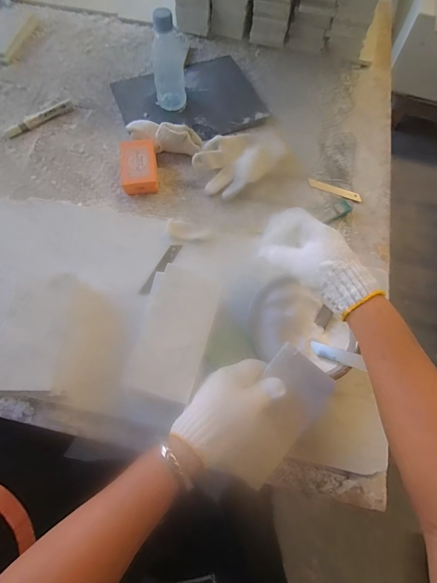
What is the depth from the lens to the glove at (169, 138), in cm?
55.7
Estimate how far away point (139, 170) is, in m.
0.521
